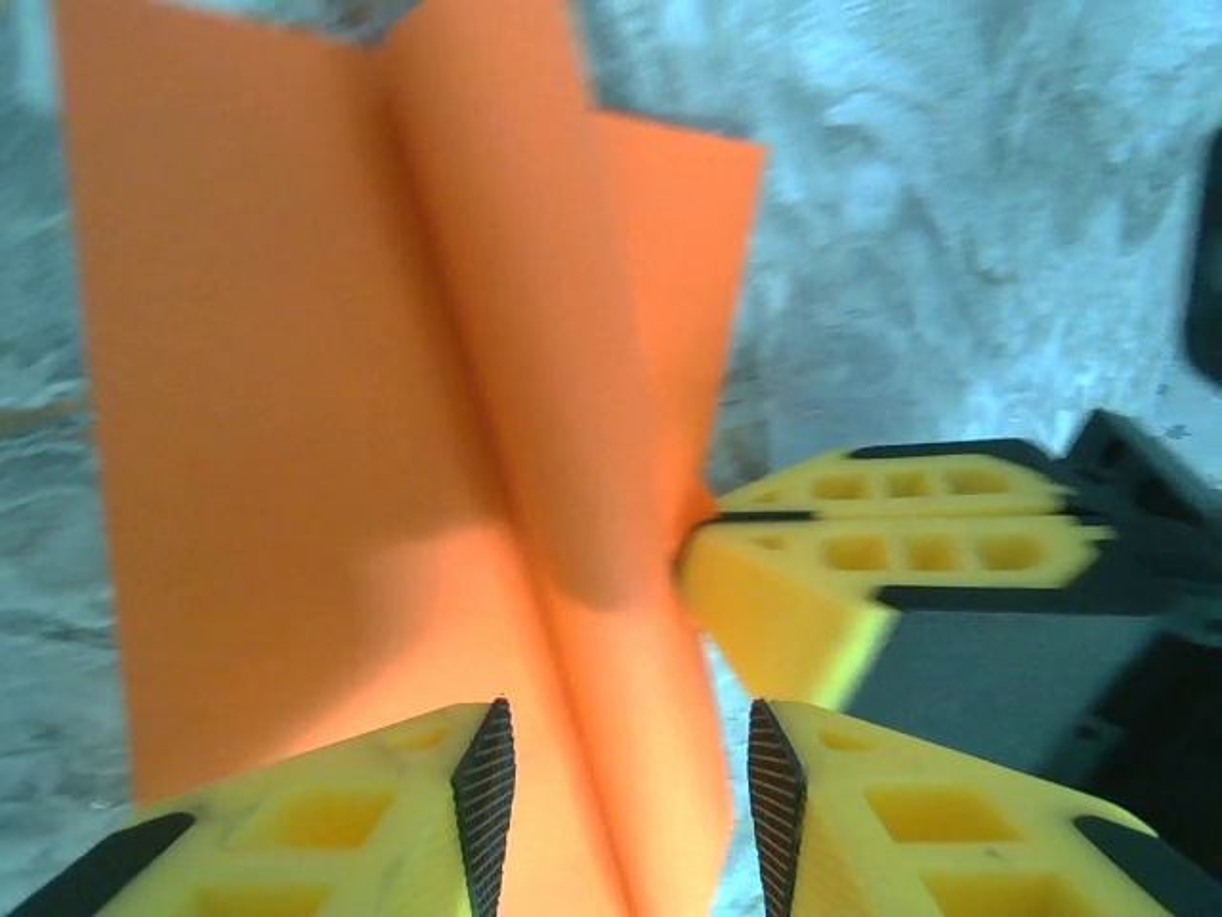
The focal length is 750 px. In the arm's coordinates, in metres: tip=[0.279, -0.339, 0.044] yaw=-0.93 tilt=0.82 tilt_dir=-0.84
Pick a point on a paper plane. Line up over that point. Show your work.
Paper plane: at (287, 381)
Going straight down, the gripper lands at: (482, 642)
Error right in the image ≈ -0.022 m
Error up in the image ≈ 0.046 m
Image right, in the arm's axes = (cos(yaw), sin(yaw)) = (cos(-0.93), sin(-0.93)) = (0.598, -0.802)
Image up, in the arm's axes = (-sin(yaw), cos(yaw)) = (0.802, 0.598)
Move = error right × image right + error up × image up = -0.022 × (0.598, -0.802) + 0.046 × (0.802, 0.598) = (0.024, 0.045) m
Target = tip + move = (0.279, -0.339) + (0.024, 0.045) = (0.303, -0.294) m
Length of the move = √(0.024² + 0.045²) = 0.051 m
Already lined up (within 0.02 m)? 0.051 ≥ 0.02, so no
